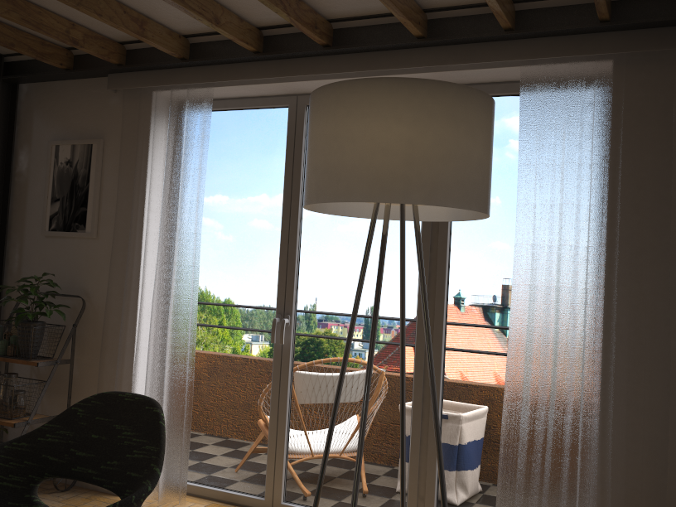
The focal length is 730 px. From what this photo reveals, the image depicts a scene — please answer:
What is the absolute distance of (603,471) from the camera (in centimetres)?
304

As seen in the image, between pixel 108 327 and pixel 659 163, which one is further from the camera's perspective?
pixel 108 327

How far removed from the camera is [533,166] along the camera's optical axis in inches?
127

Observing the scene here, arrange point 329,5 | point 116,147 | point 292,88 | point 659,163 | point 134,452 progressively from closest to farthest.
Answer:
point 134,452 < point 659,163 < point 329,5 < point 292,88 < point 116,147

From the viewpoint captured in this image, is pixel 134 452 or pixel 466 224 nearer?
pixel 134 452

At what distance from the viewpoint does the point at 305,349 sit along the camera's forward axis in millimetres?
3899

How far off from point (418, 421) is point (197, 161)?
70.3 inches

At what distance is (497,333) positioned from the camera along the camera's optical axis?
3.49 m

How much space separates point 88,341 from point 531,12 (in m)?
2.94

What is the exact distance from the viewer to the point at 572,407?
310 centimetres

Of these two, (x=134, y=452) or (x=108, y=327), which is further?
(x=108, y=327)

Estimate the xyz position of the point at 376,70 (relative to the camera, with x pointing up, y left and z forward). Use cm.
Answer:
(89, -19, 356)

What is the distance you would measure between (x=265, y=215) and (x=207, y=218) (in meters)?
0.38

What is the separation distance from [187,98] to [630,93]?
223cm

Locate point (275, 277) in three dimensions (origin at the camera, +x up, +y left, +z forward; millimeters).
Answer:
(-133, 341, 3995)

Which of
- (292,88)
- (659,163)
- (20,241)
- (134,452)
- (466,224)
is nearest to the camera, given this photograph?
(134,452)

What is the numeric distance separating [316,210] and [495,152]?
72.3 inches

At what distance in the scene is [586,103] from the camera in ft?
10.3

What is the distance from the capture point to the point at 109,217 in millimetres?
4196

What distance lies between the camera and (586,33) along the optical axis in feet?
10.1

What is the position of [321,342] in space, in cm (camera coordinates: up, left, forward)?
(-47, 9, 386)

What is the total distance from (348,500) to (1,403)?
6.34 ft

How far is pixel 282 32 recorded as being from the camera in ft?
12.0
